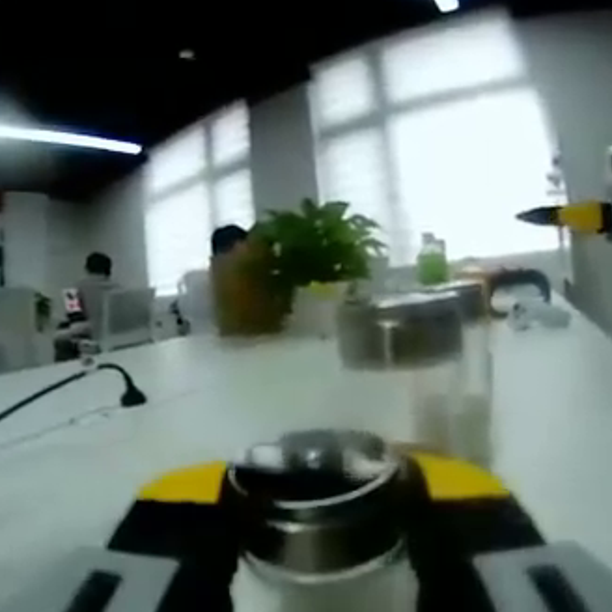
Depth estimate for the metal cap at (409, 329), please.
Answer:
5.7 in
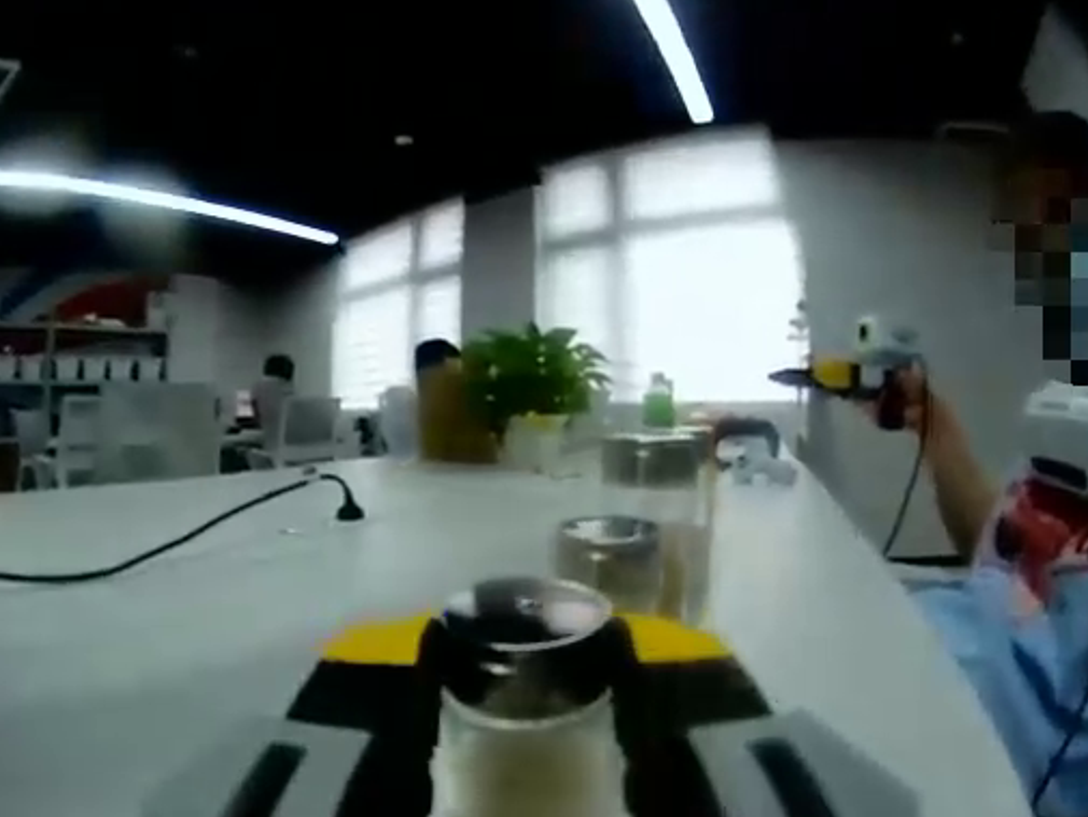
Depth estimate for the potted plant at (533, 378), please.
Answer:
42.1 in
